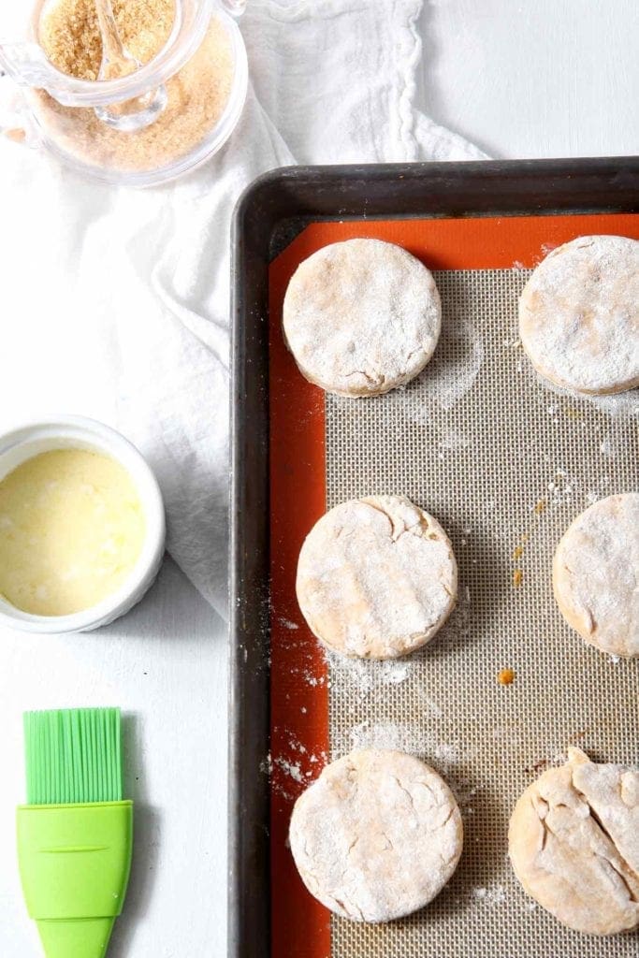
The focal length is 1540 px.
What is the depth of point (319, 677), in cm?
57.5
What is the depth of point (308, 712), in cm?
57.3
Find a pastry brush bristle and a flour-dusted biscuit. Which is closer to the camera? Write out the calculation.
Pastry brush bristle: at (73, 756), depth ≈ 61.3 cm
Flour-dusted biscuit: at (376, 834), depth ≈ 55.0 cm
Depths: 55.0 < 61.3
Closer to the camera: flour-dusted biscuit
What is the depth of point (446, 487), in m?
0.583
